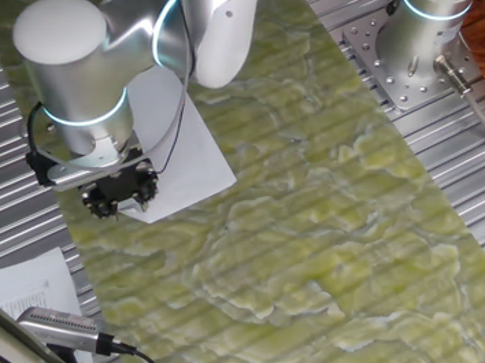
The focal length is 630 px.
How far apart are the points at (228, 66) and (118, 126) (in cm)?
16.8
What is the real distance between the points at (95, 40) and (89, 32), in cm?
1.5
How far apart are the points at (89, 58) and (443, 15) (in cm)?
64.0
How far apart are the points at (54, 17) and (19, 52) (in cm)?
6.3
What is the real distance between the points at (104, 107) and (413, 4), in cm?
58.9
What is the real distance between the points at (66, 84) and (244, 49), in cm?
20.6
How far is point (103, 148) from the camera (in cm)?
80.1
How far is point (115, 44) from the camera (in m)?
0.691
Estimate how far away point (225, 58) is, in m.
0.714
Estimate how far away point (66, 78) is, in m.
0.676
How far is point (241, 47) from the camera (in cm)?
73.7
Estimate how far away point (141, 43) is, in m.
0.716
